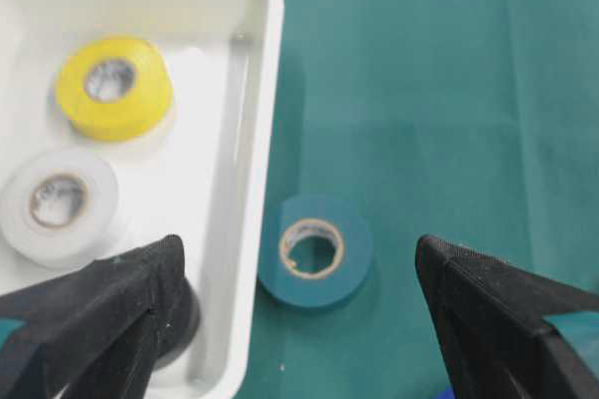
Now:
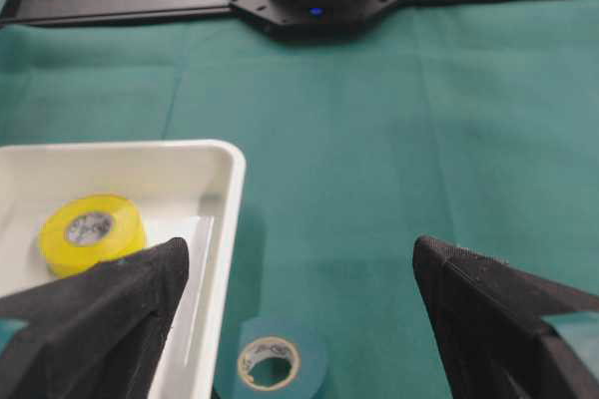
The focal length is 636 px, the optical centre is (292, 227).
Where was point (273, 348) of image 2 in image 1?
[315, 229]
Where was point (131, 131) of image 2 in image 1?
out of view
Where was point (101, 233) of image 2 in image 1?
[124, 84]
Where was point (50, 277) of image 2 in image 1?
[73, 134]
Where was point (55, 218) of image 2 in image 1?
[71, 66]
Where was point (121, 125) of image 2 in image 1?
out of view
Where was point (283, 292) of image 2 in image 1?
[325, 161]
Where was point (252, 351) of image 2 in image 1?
[293, 232]
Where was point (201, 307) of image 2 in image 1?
[237, 178]
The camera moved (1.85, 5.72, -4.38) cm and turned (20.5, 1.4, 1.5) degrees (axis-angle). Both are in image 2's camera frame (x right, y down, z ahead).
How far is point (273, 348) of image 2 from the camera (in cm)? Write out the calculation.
Match in image 1: (315, 229)
Lens distortion: small
Corrected for the turn = (315, 229) rotated by (-20.5, -1.4, -1.5) degrees = (304, 467)
Disparity in y = 467 - 348 = 119 px
Pixels from centre = 467 - 227 = 240 px
Depth = (focal length * move down - pixels from centre * move ahead) / disparity = (636 * 5.72 - 240 * (-4.38)) / 119 = (3637.92 - (-1051.2)) / 119 = 4689.12 / 119 = 39.4 cm
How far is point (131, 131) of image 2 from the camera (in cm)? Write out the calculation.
Match in image 1: out of view, so can't triangulate
Estimated depth ~ 57.9 cm
